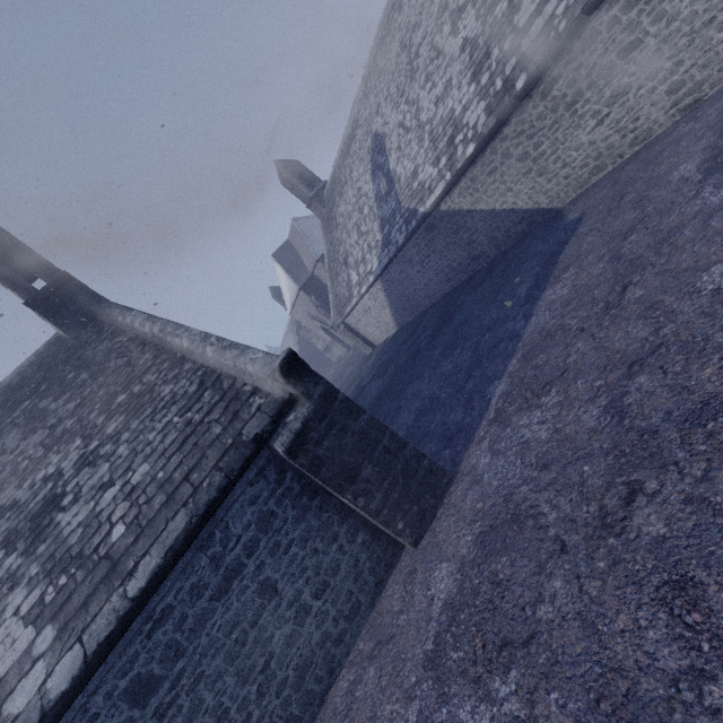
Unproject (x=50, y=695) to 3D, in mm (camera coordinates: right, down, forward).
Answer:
(-3457, 3708, 4016)

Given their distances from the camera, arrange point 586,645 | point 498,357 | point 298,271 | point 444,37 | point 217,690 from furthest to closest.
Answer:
point 298,271
point 444,37
point 498,357
point 217,690
point 586,645

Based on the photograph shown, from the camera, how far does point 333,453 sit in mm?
5266

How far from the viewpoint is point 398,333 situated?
19.8 meters

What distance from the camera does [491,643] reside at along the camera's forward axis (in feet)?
11.1

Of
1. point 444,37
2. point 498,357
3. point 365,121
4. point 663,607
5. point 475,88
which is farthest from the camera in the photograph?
point 365,121

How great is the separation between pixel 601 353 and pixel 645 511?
7.66 feet

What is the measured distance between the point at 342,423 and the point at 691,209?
5816 mm

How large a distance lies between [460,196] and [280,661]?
1231 cm

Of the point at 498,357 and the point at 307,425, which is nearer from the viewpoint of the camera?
the point at 307,425

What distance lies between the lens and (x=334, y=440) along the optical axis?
5.29 meters

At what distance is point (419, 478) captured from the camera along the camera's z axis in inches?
222

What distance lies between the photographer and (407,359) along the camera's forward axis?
45.7ft

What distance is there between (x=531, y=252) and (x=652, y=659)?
30.4 ft

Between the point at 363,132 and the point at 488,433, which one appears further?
the point at 363,132

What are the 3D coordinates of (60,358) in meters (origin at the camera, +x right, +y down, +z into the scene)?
(-7.64, -0.07, 9.17)

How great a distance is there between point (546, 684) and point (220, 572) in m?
3.91

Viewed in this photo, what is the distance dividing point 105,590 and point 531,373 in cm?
670

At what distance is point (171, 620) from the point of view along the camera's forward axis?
4.57 m

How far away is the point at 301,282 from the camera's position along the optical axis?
33.1m

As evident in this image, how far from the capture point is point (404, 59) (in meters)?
13.4

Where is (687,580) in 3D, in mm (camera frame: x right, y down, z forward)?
(2236, 1500, 2480)

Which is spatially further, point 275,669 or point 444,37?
point 444,37
